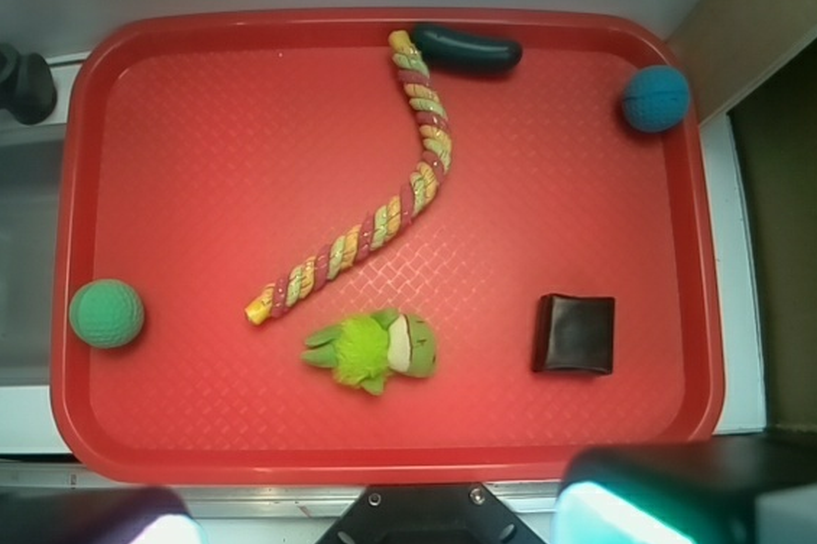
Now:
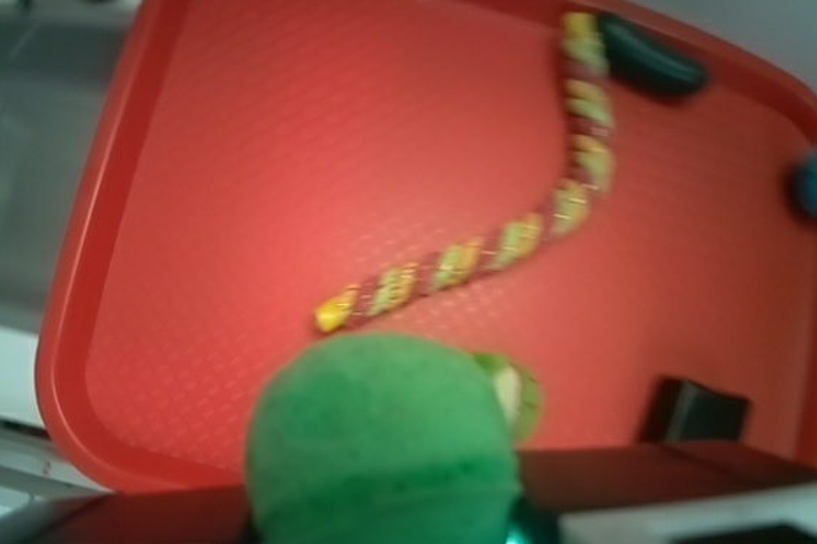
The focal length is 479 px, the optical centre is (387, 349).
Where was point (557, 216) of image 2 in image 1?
[415, 193]
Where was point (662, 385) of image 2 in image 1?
[541, 305]
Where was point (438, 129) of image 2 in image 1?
[313, 151]
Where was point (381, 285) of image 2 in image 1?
[291, 279]
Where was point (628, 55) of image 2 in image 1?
[448, 53]
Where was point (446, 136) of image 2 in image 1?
[320, 155]
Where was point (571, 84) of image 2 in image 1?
[409, 87]
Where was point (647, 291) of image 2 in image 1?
[510, 232]
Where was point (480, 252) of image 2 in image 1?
[360, 236]
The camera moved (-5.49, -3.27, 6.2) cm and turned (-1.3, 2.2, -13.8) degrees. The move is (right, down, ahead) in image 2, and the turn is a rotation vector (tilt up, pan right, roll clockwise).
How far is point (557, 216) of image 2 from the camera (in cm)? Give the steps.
Same point in image 1: (415, 193)
Lens distortion: small
Corrected for the turn = (415, 193) rotated by (1.3, -2.2, 13.8) degrees = (435, 191)
Disparity in x = 435 - 557 = -122 px
Pixels from centre = 435 - 387 = 48 px
Depth = (focal length * move right - pixels from centre * move ahead) / disparity = (479 * (-5.49) - 48 * 6.2) / (-122) = (-2629.71 - 297.6) / (-122) = -2927.31 / (-122) = 24.0 cm
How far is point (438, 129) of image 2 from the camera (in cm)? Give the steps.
Same point in image 1: (313, 151)
Lens distortion: small
Corrected for the turn = (313, 151) rotated by (1.3, -2.2, 13.8) degrees = (345, 123)
Disparity in x = 345 - 438 = -93 px
Pixels from centre = 345 - 387 = -42 px
Depth = (focal length * move right - pixels from centre * move ahead) / disparity = (479 * (-5.49) - (-42) * 6.2) / (-93) = (-2629.71 - (-260.4)) / (-93) = -2369.31 / (-93) = 25.5 cm
